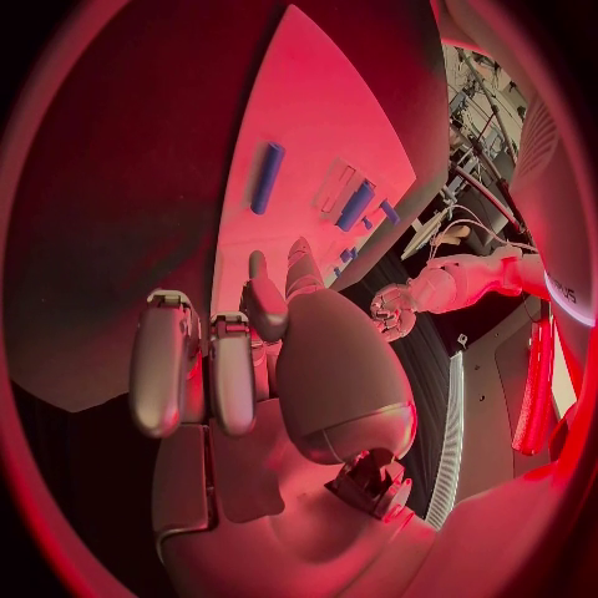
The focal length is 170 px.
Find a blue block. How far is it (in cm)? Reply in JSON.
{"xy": [274, 152], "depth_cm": 10.4}
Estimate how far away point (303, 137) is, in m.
0.119
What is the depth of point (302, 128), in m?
0.111
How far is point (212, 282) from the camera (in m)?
0.196
